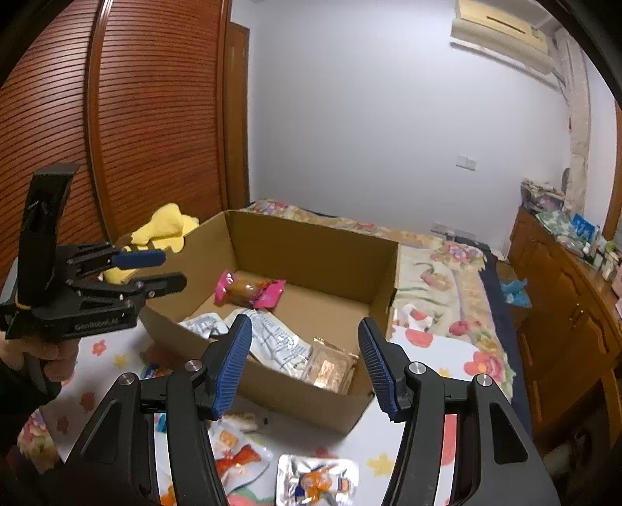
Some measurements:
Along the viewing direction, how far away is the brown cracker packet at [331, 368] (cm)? 25.6 centimetres
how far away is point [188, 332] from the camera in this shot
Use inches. 7.4 inches
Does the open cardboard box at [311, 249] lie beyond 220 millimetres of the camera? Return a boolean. true
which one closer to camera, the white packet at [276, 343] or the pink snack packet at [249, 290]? the white packet
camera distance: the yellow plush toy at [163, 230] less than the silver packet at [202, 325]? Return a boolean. false
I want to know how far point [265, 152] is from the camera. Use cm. 198.6 centimetres
